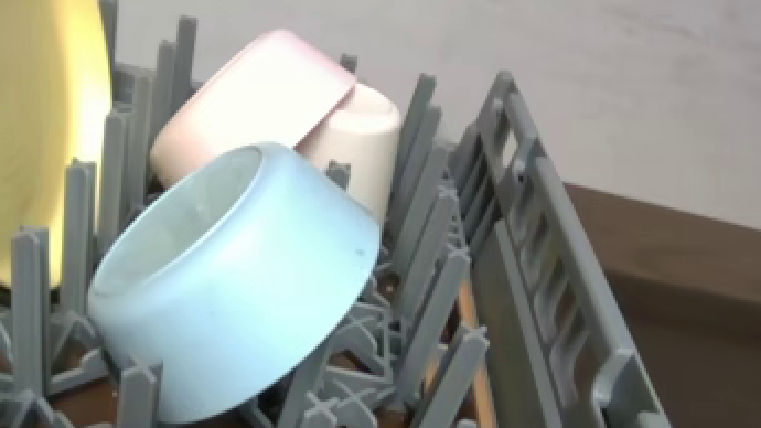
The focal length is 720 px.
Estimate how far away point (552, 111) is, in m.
0.58
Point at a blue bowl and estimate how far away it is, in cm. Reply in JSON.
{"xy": [239, 270], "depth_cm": 22.4}
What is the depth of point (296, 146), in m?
0.32
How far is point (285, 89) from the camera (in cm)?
32.9
